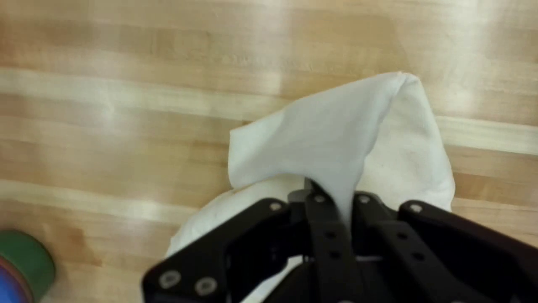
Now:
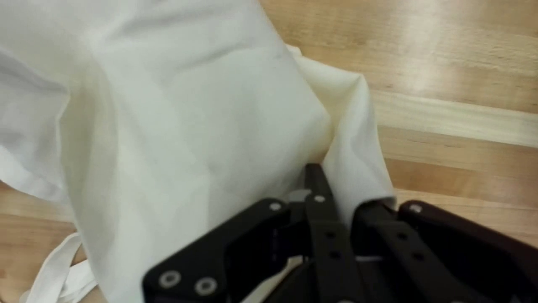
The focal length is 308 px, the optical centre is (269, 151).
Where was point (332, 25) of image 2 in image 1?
[360, 61]
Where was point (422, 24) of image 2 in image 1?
[435, 57]
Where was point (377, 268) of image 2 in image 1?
on the gripper
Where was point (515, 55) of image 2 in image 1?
[517, 79]
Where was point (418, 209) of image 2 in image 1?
on the gripper
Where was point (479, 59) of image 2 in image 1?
[486, 84]
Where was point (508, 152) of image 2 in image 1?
[519, 160]
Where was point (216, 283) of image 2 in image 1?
on the gripper
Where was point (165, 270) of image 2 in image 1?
on the gripper
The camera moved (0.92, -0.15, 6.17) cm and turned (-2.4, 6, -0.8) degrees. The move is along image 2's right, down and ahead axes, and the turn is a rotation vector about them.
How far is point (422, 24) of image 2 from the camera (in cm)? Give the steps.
Match in image 1: (435, 57)
Lens distortion: small
Corrected for the turn = (435, 57) rotated by (2.4, -6, 0.8) degrees = (399, 50)
Disparity in y = 50 - 24 = 26 px
Pixels from centre = 50 - 151 = -101 px
Depth = (focal length * move down - pixels from centre * move ahead) / disparity = (308 * (-0.15) - (-101) * 6.17) / 26 = (-46.2 - (-623.17)) / 26 = 576.97 / 26 = 22.2 cm
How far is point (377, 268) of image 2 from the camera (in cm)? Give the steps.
Match in image 1: it moves with the camera, so can't triangulate
Depth: about 9.1 cm
